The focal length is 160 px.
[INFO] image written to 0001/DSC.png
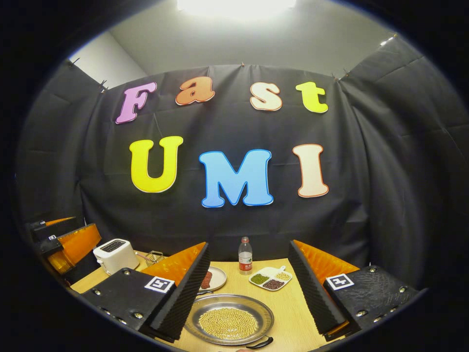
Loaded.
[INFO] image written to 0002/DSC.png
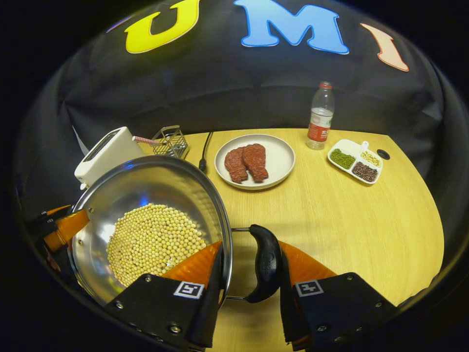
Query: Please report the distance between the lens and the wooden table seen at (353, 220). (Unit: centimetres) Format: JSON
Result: {"value_cm": 24.5}
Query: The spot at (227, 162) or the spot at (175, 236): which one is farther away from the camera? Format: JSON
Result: {"value": "spot at (227, 162)"}
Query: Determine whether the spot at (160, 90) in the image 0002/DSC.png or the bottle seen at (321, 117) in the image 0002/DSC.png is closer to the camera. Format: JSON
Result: {"value": "bottle seen at (321, 117) in the image 0002/DSC.png"}
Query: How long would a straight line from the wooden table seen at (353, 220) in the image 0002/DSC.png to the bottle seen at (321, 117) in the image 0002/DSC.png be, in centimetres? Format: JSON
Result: {"value_cm": 29.6}
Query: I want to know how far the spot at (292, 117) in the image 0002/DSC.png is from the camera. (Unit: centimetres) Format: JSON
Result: {"value_cm": 49.4}
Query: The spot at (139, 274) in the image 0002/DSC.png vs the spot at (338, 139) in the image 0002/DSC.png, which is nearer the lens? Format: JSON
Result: {"value": "spot at (139, 274) in the image 0002/DSC.png"}
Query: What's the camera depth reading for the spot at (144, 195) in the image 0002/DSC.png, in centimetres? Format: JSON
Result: {"value_cm": 22.7}
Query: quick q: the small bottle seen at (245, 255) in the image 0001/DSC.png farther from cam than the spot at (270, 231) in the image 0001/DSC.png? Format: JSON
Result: {"value": false}
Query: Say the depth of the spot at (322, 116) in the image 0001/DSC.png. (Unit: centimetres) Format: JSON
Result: {"value_cm": 76.7}
